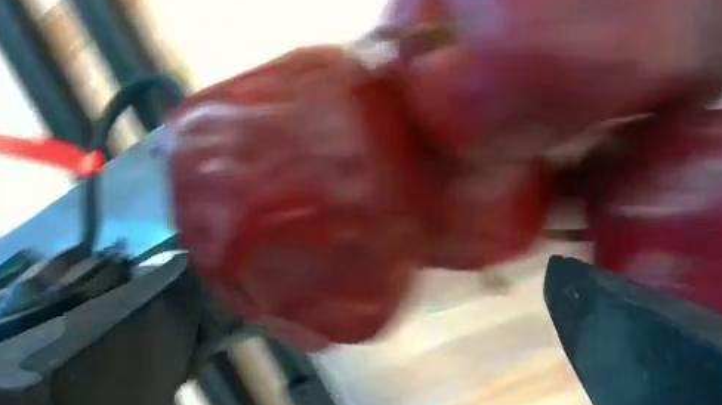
(1) Which of the surface at (85, 105) and the surface at (579, 175) is the camera farther from?
Solution: the surface at (85, 105)
(2) Need depth of the surface at (54, 8) from the camera. No need to be exact.
Solution: approximately 0.25 meters
(3) distance camera the surface at (496, 25)
No need to be exact.
Solution: approximately 0.10 meters
(4) From where this photo was taken, how far away is the surface at (499, 76)? No need to be exact.
Solution: approximately 0.11 meters
(5) Less than 0.3 meters from the camera: is that where the surface at (702, 290) is?
Solution: yes
(6) please estimate depth for the surface at (505, 68)
No need to be exact.
Solution: approximately 0.11 meters
